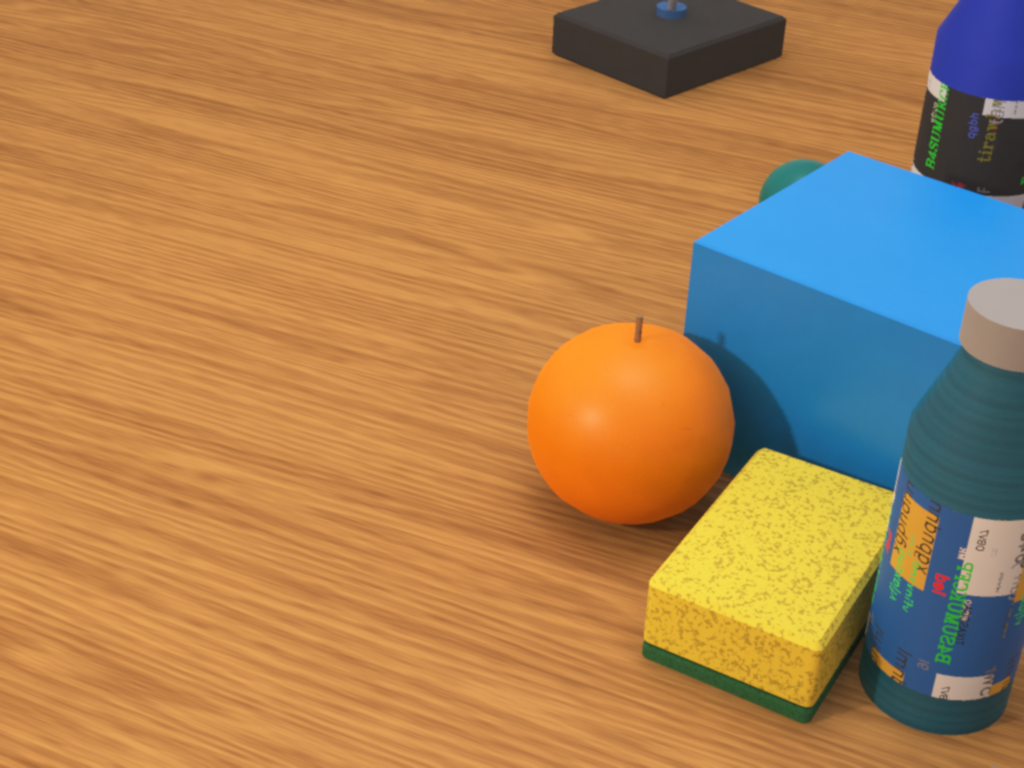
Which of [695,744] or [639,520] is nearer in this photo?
[695,744]

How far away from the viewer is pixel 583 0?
106.4cm

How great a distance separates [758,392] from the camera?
578mm

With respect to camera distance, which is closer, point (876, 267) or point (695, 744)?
point (695, 744)

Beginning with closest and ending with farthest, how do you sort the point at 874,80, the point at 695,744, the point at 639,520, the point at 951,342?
the point at 695,744 → the point at 951,342 → the point at 639,520 → the point at 874,80

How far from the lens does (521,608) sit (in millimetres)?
535

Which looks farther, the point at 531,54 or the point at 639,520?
the point at 531,54

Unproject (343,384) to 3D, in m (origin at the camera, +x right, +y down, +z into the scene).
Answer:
(-0.069, 0.000, 0.650)

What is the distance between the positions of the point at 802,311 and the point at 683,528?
9.1 cm

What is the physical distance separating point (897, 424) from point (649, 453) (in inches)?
3.43

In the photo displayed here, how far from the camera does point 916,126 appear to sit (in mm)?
900

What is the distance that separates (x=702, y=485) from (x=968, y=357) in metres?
0.13

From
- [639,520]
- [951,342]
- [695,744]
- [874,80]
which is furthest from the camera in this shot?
[874,80]

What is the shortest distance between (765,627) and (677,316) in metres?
0.25

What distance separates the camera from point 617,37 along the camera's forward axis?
93.0 cm

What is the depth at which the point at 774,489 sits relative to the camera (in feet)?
1.78

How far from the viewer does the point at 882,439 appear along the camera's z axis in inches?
21.64

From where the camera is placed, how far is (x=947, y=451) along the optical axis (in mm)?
444

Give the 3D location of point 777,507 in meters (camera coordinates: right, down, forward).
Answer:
(0.090, 0.042, 0.533)

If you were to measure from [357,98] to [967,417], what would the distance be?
1.781ft

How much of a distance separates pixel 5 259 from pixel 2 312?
50mm

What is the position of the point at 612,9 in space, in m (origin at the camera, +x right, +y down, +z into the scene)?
(0.062, -0.230, 0.969)

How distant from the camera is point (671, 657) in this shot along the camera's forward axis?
509mm
